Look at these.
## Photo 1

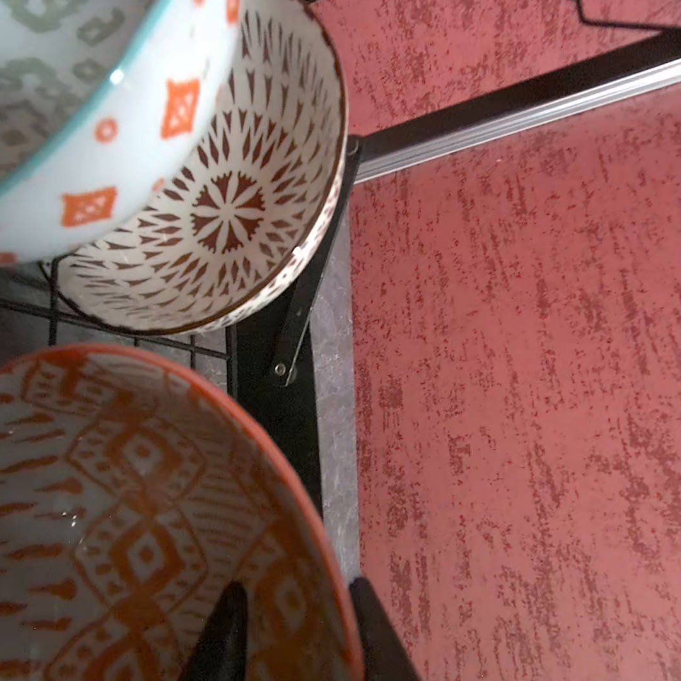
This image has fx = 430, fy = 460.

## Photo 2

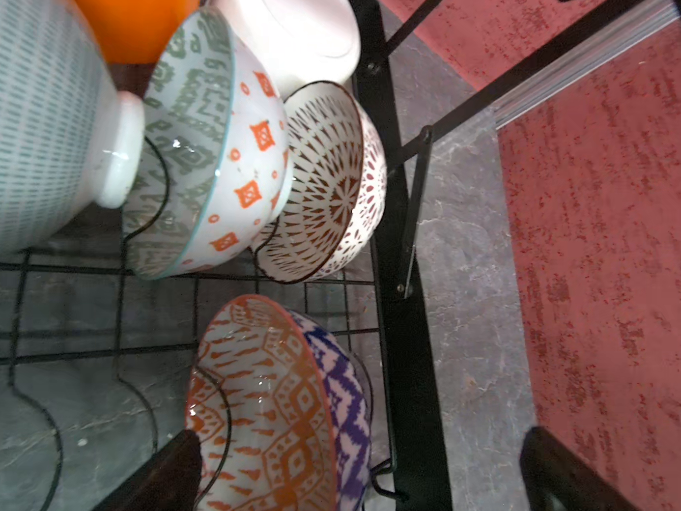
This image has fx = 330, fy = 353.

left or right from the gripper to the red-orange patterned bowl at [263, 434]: Left.
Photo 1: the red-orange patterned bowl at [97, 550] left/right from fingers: Left by 6 cm.
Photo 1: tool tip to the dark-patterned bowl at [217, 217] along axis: 12 cm.
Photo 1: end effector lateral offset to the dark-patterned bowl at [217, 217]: Left by 3 cm.
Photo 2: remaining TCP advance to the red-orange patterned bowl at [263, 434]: 7 cm.
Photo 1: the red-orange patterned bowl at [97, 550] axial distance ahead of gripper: 3 cm.
